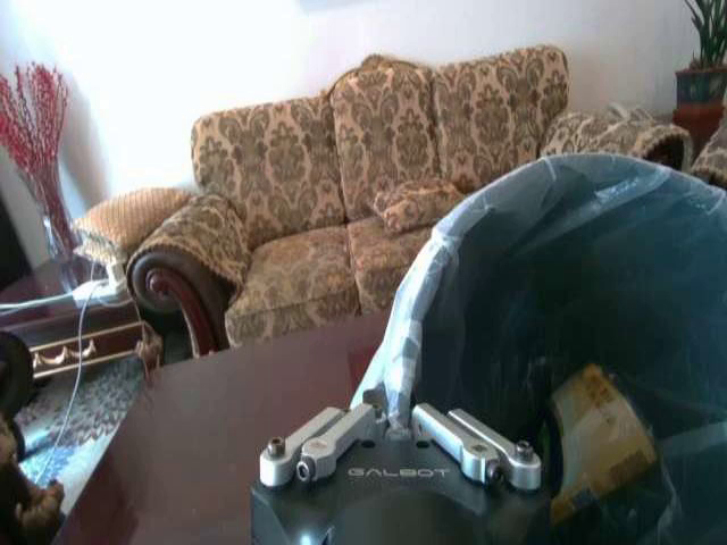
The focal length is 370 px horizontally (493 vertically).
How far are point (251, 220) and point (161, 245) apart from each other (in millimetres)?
583

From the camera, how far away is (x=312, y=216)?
195.5cm

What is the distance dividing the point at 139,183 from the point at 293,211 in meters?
0.98

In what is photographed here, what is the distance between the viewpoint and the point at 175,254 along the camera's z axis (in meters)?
1.39

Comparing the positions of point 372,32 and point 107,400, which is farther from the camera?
point 372,32

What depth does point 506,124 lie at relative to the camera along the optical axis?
1.98 m

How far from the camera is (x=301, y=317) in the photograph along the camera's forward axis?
1.45 metres

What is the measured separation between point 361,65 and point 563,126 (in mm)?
1112

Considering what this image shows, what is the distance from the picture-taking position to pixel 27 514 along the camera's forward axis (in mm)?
1011

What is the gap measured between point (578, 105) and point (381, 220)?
153.7 centimetres

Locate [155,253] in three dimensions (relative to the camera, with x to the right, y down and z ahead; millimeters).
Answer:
(-798, -57, 1373)

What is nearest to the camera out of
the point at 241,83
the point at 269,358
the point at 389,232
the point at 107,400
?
the point at 269,358

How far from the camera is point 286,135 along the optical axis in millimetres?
1903

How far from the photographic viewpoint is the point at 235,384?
933mm

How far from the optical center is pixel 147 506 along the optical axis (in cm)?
68.0

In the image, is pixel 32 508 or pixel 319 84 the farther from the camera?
pixel 319 84

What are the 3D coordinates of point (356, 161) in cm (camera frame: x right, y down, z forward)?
(-6.4, -44.8, 195.7)
